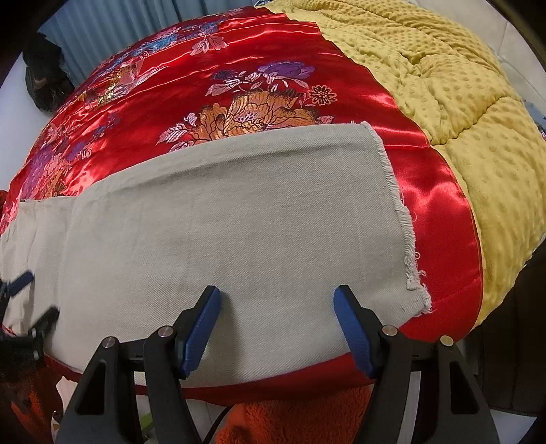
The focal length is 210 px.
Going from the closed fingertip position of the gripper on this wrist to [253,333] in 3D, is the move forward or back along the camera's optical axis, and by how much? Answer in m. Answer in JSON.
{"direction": "back", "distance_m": 0.033}

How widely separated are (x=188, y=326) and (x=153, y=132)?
21.4 centimetres

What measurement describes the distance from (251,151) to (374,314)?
126 millimetres

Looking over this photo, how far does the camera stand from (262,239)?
0.113 metres

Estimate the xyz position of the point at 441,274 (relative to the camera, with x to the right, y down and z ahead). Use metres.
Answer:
(0.102, 0.025, 0.096)

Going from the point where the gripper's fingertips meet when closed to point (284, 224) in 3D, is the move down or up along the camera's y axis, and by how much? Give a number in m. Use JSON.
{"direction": "up", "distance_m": 0.041}

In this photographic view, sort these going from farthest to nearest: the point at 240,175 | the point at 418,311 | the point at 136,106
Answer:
the point at 136,106, the point at 240,175, the point at 418,311

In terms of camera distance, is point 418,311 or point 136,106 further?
point 136,106

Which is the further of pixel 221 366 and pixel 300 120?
pixel 300 120

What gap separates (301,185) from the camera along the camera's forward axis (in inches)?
4.83

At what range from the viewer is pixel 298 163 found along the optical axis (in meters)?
0.130

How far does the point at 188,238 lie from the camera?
119 millimetres

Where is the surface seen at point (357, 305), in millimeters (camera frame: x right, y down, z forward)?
(37, 32, 84)

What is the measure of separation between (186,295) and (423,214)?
15.0 cm

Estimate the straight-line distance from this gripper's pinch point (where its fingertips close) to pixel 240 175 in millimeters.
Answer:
78

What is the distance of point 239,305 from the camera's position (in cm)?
10.2

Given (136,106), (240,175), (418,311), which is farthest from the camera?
(136,106)

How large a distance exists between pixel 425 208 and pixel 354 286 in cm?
7.3

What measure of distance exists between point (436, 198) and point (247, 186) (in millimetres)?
129

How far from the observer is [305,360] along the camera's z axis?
0.295ft

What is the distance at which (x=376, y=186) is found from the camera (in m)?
0.114

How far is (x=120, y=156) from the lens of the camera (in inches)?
7.04

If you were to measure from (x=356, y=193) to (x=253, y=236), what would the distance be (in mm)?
65

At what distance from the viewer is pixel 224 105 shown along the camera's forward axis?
187 millimetres

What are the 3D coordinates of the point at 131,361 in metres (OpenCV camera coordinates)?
(-0.055, 0.049, 0.055)

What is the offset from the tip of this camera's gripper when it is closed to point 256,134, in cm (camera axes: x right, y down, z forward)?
(-1.4, -11.2, 1.8)
